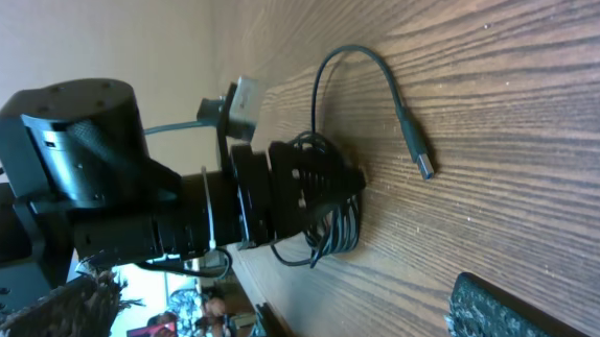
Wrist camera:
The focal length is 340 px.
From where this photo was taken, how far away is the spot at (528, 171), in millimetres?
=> The spot at (528, 171) sits about 155 millimetres away.
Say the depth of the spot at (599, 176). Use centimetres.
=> Approximately 13 centimetres.
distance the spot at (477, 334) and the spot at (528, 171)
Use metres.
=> ~0.10 metres
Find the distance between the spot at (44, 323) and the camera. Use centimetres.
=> It's 6 centimetres away.
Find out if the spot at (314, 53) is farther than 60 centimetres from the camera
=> no
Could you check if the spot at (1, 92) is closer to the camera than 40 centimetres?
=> no
